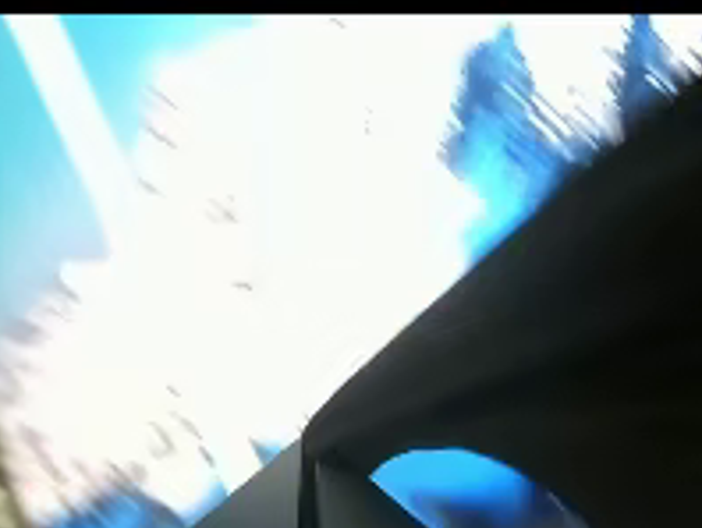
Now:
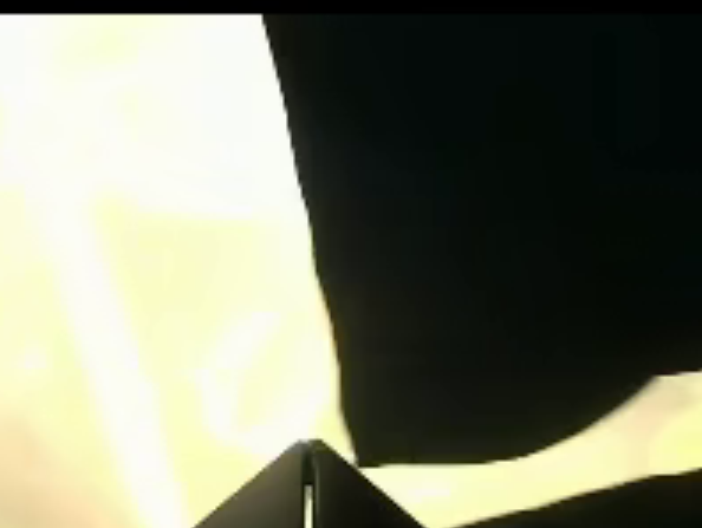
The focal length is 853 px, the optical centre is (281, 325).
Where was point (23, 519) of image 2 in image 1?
out of view
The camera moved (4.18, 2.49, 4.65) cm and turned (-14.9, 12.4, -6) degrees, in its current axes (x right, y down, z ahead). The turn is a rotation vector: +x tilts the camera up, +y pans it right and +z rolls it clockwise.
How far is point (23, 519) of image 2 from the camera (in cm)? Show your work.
Same point in image 1: out of view, so can't triangulate
Depth by eye ≈ 40.7 cm
